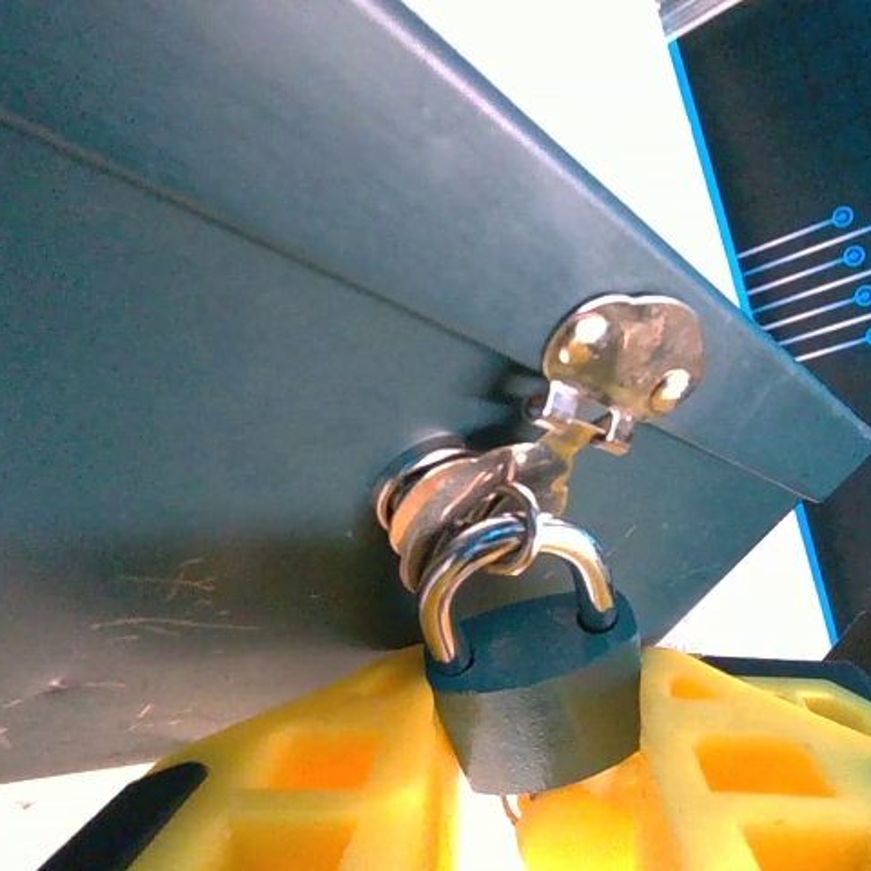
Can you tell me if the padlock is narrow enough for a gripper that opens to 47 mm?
Yes.
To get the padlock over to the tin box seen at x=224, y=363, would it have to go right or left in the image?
Left.
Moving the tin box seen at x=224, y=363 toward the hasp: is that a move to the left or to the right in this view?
Right.
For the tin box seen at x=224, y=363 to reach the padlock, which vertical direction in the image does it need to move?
Down.
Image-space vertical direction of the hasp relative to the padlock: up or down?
Up.
